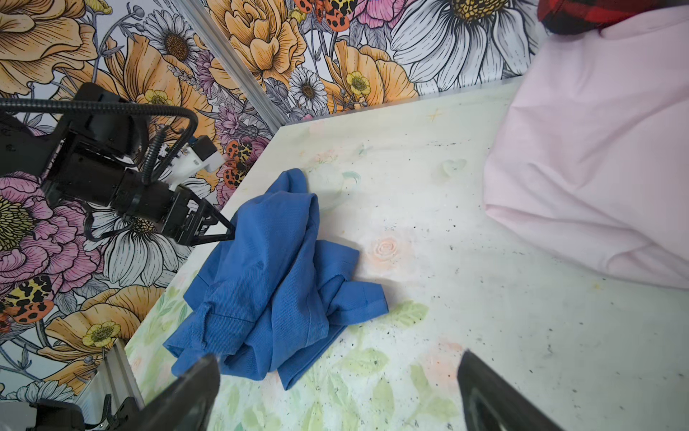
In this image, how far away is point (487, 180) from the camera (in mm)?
265

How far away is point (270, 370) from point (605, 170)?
1.168 ft

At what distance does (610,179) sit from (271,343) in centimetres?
33.8

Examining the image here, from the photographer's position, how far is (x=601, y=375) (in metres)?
0.190

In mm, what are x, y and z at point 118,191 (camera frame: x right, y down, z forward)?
(-278, -42, 306)

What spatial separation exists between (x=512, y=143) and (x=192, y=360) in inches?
16.14

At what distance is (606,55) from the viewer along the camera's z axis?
20.4cm

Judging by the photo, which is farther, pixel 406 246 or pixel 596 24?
pixel 406 246

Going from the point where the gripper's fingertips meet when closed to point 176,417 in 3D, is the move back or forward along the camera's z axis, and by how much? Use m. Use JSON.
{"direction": "back", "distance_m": 0.026}

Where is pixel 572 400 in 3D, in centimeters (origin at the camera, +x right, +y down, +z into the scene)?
(18.7, 12.9, 19.1)

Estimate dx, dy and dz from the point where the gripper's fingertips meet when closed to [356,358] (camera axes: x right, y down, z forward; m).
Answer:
(0.024, 0.099, 0.197)

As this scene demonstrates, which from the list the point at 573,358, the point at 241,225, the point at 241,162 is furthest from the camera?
the point at 241,162

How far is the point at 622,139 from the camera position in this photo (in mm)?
174

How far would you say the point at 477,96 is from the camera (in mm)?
420

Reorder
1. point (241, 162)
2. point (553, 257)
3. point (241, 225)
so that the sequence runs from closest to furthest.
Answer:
1. point (553, 257)
2. point (241, 225)
3. point (241, 162)

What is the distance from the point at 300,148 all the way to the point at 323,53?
0.702 ft

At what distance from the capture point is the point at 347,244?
391 mm

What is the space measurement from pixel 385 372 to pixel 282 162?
1.787ft

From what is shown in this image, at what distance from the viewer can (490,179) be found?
26.1 centimetres

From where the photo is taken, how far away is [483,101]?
409 mm

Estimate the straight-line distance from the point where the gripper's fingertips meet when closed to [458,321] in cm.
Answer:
21.5

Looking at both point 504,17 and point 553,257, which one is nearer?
point 553,257

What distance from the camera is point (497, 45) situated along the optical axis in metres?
0.399

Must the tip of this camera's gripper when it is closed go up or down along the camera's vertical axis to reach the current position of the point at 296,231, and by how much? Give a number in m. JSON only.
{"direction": "up", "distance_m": 0.043}

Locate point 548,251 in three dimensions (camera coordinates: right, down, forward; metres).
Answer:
(0.219, 0.024, 0.250)

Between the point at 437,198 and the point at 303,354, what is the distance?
0.902ft

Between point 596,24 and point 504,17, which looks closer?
point 596,24
